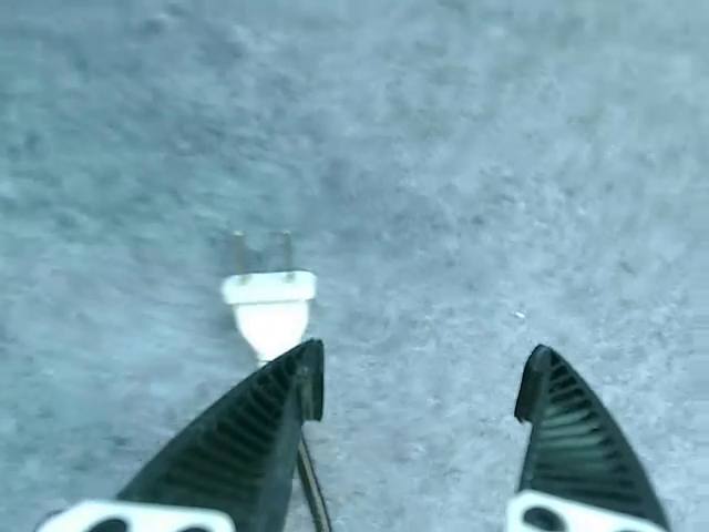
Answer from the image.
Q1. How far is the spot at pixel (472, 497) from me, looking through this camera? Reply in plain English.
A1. The spot at pixel (472, 497) sits 0.171 m from the camera.

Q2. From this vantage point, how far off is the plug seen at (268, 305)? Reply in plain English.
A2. The depth at the plug seen at (268, 305) is 0.140 m.

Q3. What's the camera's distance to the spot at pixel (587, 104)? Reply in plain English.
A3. The distance between the lens and the spot at pixel (587, 104) is 0.138 m.

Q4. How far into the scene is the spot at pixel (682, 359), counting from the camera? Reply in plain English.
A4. The camera sees the spot at pixel (682, 359) at a depth of 0.166 m.

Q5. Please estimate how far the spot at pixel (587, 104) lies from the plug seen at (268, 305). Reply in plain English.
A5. The distance separating the spot at pixel (587, 104) and the plug seen at (268, 305) is roughly 0.104 m.

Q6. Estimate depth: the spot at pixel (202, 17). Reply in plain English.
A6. The distance from the camera to the spot at pixel (202, 17) is 0.121 m.

